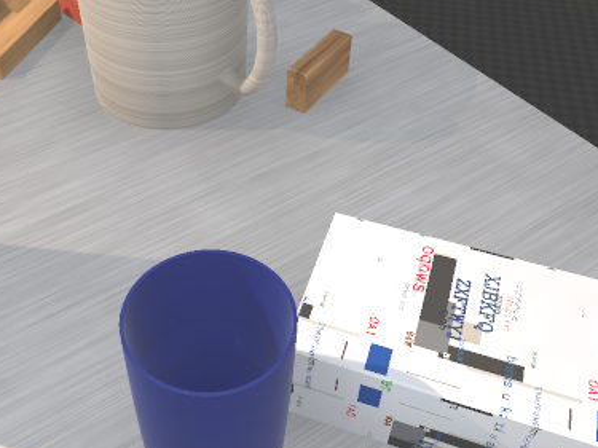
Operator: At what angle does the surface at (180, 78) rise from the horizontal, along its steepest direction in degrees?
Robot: 89 degrees
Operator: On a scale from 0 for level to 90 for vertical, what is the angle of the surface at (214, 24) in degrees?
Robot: 89 degrees
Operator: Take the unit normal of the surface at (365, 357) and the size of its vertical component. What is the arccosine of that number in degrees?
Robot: 0 degrees
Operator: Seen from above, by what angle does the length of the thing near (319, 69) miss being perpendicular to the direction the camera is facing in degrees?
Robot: 58 degrees
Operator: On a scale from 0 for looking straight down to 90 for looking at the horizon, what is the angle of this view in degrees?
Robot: 43 degrees
